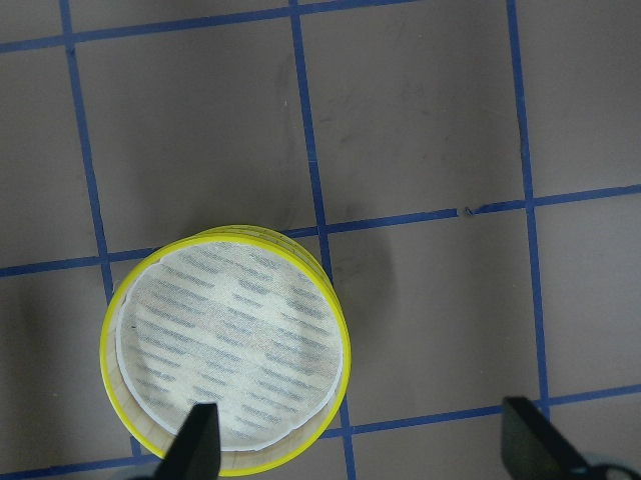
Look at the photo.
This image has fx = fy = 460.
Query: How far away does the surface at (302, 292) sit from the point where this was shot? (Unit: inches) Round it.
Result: 17in
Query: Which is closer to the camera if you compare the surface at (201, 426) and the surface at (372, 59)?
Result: The surface at (201, 426)
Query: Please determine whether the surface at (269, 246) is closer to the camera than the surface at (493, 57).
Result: Yes
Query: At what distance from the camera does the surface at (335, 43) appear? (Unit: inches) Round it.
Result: 20in
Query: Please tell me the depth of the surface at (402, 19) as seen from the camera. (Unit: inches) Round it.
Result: 20in
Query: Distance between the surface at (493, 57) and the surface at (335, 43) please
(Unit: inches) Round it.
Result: 7in
